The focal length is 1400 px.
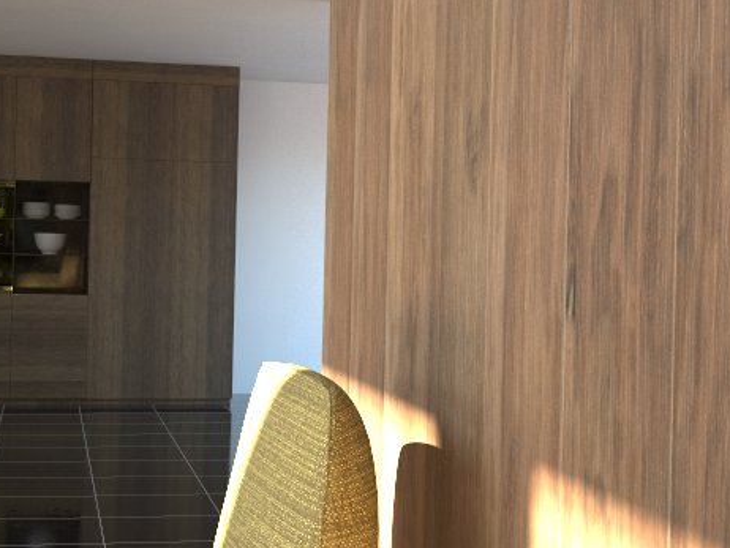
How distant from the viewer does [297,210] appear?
1212cm

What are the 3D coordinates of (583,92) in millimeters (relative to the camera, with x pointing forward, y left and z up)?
(1605, -251, 209)

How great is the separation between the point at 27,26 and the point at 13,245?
8.07ft

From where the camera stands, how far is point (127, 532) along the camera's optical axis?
6.21m

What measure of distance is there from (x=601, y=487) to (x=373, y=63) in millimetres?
1308

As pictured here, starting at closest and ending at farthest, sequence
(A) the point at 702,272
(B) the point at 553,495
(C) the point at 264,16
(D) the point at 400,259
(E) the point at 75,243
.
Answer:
1. (A) the point at 702,272
2. (B) the point at 553,495
3. (D) the point at 400,259
4. (C) the point at 264,16
5. (E) the point at 75,243

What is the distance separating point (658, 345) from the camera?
140 centimetres

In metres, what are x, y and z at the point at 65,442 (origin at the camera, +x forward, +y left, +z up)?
(8.89, 1.90, -1.07)

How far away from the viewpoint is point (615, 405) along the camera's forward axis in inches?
59.1

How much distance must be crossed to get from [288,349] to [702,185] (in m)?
10.9

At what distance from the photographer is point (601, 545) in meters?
1.53

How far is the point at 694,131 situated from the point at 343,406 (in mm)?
742

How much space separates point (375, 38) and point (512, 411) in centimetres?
104

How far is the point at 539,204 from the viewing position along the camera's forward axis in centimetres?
174

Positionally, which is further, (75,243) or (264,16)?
(75,243)

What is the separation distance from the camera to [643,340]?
56.4 inches

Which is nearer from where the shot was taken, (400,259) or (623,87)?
(623,87)

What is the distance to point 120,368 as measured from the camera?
431 inches

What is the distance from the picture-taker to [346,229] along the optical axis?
9.41 ft

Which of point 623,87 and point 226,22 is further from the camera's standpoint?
point 226,22

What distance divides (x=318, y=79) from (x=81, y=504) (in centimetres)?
580

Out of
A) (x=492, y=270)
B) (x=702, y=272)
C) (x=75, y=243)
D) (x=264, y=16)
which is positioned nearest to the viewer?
(x=702, y=272)

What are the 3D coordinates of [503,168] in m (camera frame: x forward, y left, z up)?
(1.89, -0.19, 0.14)
